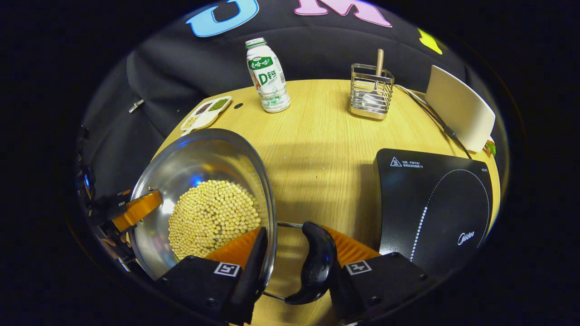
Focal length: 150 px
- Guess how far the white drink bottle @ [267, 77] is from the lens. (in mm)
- Its depth is about 225 mm.
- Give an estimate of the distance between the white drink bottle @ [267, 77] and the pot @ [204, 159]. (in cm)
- 20.4 cm or so.
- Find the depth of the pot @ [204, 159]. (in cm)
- Estimated at 19.1 cm.
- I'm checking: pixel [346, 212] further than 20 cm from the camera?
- no
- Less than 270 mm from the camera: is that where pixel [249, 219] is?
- yes
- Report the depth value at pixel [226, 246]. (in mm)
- That's 92 mm.
